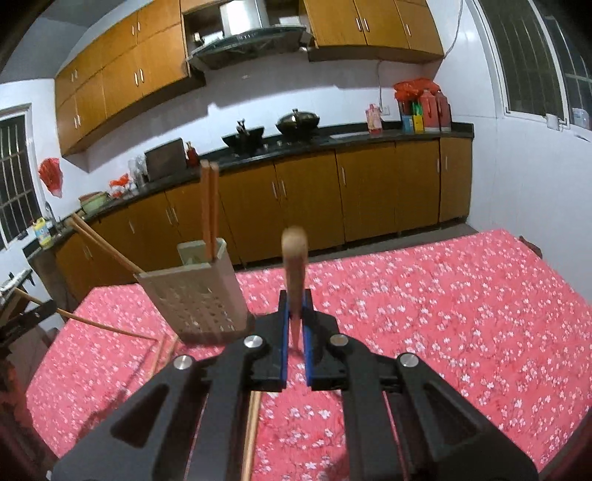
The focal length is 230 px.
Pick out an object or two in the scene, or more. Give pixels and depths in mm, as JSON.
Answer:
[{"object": "holder", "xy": [194, 292], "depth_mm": 263}]

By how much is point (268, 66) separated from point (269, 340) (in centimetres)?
203.5

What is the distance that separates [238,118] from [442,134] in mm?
1596

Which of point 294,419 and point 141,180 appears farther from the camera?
point 141,180

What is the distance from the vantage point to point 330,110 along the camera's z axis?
1.66 metres

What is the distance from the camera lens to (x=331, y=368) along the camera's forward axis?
2.71 inches

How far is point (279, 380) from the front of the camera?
0.211 feet

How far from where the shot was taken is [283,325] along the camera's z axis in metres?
0.09

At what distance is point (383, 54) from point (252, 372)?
213.4 cm

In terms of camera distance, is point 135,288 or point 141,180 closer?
point 135,288

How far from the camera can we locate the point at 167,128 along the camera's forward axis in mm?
1617

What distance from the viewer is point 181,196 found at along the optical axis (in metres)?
1.35

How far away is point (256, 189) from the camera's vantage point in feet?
4.52

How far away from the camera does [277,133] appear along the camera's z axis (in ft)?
5.66

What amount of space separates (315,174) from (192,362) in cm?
138.0

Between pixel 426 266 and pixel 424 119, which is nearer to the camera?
pixel 426 266

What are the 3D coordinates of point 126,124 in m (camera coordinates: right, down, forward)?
(-1.633, -1.129, 1.531)

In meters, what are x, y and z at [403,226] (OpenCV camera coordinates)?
(0.806, -0.107, 1.561)
